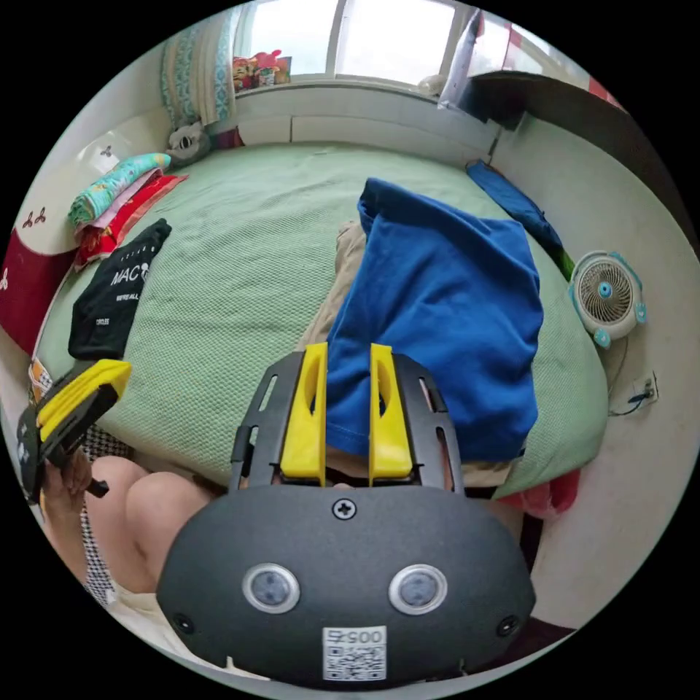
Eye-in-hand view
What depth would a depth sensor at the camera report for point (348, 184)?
approx. 564 mm

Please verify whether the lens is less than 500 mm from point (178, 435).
yes

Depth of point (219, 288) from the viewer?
approx. 344 mm

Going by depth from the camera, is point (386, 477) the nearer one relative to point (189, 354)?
yes

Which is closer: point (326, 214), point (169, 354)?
point (169, 354)

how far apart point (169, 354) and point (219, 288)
approx. 159 mm

